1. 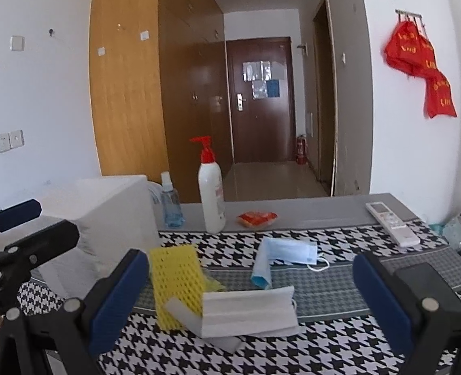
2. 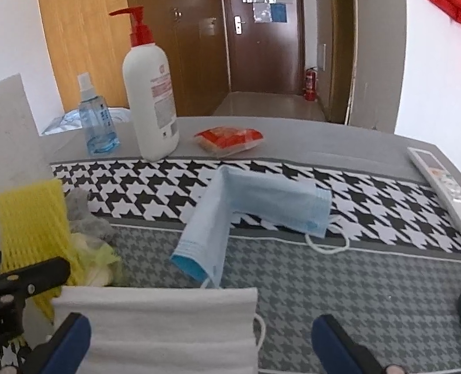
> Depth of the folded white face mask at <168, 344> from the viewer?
11.6 centimeters, roughly.
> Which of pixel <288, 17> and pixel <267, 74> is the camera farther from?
Pixel <267, 74> is the more distant one.
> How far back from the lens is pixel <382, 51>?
About 114.7 centimeters from the camera.
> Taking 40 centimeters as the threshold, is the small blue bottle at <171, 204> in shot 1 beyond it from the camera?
yes
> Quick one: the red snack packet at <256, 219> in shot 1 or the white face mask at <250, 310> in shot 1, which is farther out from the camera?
My answer is the red snack packet.
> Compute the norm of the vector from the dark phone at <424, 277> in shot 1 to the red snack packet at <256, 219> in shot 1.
34.7 centimeters
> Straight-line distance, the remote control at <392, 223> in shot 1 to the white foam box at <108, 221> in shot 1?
About 50.1 centimeters apart.
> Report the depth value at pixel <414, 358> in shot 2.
Roughly 11.4 centimeters.
